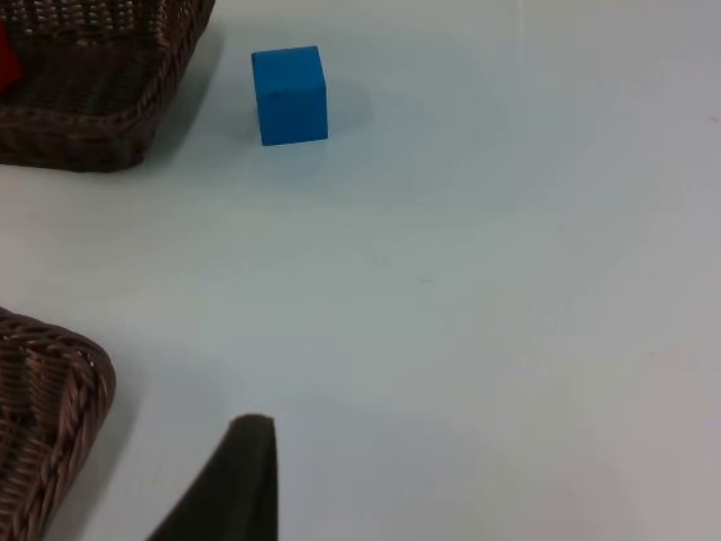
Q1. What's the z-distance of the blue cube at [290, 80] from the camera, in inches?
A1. The blue cube at [290, 80] sits about 21.7 in away.

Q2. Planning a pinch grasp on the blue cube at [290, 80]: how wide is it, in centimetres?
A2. It's about 5.0 cm across.

